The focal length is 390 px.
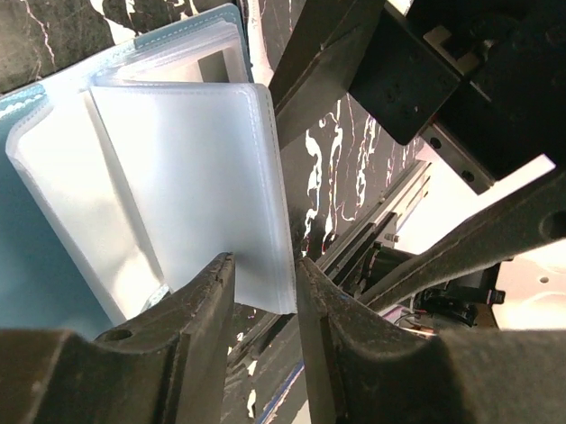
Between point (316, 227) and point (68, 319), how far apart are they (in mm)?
220

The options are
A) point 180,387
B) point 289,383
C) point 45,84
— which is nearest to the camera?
point 180,387

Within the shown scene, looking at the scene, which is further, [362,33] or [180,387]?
[362,33]

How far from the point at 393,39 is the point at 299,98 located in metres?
0.041

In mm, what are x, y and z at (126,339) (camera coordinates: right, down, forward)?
(-29, 23, 70)

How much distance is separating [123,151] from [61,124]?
0.071ft

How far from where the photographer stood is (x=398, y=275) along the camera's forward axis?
0.458 feet

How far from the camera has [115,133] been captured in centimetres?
13.4

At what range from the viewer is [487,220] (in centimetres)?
12.0

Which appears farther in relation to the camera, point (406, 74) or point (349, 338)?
point (406, 74)

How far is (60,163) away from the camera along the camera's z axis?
12.4 centimetres

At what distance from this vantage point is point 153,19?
150mm

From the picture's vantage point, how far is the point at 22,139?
112 mm

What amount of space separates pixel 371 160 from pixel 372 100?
0.247 m

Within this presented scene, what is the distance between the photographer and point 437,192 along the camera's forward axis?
69.0 centimetres

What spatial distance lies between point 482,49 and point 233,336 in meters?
0.204

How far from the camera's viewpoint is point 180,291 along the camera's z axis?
0.341 ft

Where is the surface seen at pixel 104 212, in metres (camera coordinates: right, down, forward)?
(-0.066, 0.000, 0.142)

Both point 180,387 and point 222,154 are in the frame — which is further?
point 222,154

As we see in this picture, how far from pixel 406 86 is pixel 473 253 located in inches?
2.81

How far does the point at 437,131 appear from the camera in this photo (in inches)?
6.54

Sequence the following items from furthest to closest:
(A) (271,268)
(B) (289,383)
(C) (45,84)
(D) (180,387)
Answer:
(B) (289,383) → (A) (271,268) → (C) (45,84) → (D) (180,387)

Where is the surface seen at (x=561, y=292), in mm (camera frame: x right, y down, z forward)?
(240, 69, 338)
